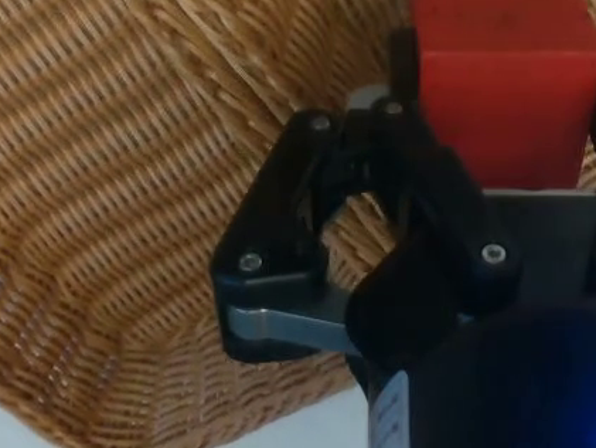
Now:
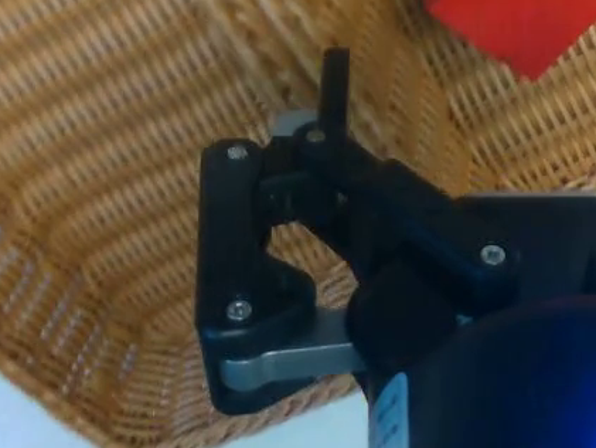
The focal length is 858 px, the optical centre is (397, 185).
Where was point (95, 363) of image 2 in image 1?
[72, 373]
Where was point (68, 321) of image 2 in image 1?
[43, 332]
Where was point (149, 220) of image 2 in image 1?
[116, 228]
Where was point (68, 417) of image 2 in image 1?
[45, 428]
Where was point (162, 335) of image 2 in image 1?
[141, 343]
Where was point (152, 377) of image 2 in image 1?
[131, 386]
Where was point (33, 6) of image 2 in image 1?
out of view
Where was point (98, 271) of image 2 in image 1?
[72, 281]
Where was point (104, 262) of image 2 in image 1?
[76, 272]
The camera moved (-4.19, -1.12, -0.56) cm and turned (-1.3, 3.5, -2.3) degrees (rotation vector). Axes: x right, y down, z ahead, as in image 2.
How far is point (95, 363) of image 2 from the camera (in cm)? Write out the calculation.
In image 1: (72, 373)
Lens distortion: small
With the camera's turn undone = (72, 373) rotated by (1.3, -3.5, 2.3) degrees = (5, 343)
Disparity in x = 5 − 95 = -90 px
Pixels from centre = 5 − 397 = -392 px
Depth = (focal length × move right − pixels from centre × move ahead) ÷ disparity = (858 × (-4.19) − (-392) × (-0.56)) ÷ (-90) = (-3595.02 − 219.52) ÷ (-90) = -3814.54 ÷ (-90) = 42.4 cm
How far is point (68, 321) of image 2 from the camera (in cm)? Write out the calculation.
In image 1: (43, 332)
Lens distortion: small
With the camera's turn undone = (43, 332) rotated by (1.3, -3.5, 2.3) degrees = (-24, 300)
Disparity in x = -24 − 68 = -92 px
Pixels from centre = -24 − 397 = -421 px
Depth = (focal length × move right − pixels from centre × move ahead) ÷ disparity = (858 × (-4.19) − (-421) × (-0.56)) ÷ (-92) = (-3595.02 − 235.76) ÷ (-92) = -3830.78 ÷ (-92) = 41.6 cm
